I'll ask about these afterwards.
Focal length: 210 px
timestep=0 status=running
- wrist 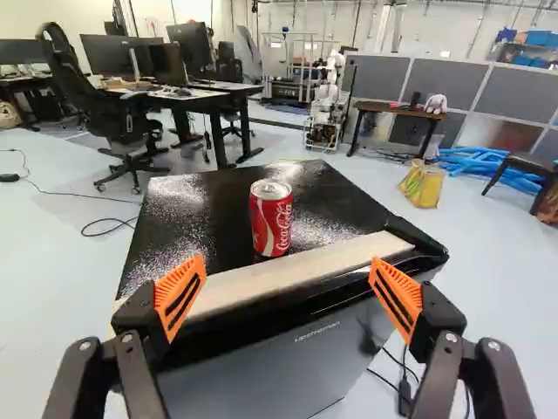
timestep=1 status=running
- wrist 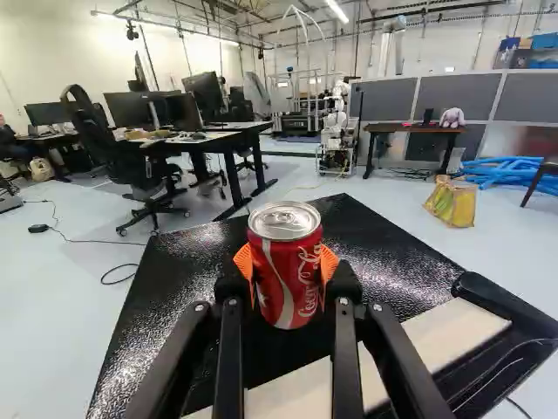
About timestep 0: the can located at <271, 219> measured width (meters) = 0.059
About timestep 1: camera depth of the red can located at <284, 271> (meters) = 0.159
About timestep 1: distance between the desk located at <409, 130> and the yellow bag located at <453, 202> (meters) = 1.131
